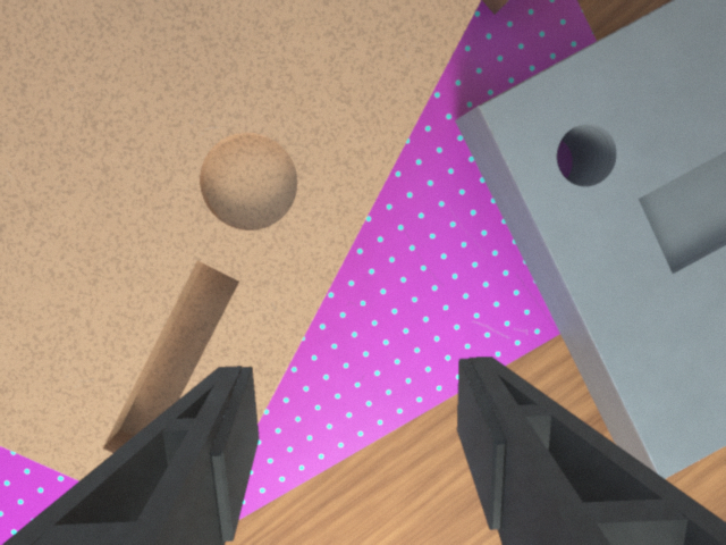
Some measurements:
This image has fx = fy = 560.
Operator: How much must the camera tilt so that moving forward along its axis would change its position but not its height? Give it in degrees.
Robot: 82
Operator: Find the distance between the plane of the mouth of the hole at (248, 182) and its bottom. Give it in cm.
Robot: 0.6
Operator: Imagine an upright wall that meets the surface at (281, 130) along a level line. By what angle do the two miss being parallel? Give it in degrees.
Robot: 90
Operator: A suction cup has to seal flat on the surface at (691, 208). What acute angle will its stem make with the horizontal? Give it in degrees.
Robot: 90
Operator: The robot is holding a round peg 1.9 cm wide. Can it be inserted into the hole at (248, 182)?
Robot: yes
